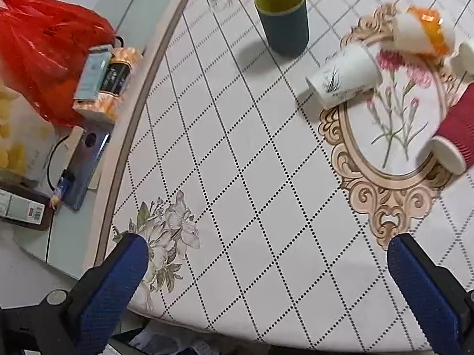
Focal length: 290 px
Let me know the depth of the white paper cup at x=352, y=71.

Its depth is about 36.1 cm.

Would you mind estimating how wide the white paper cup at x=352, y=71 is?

Looks like 5.9 cm.

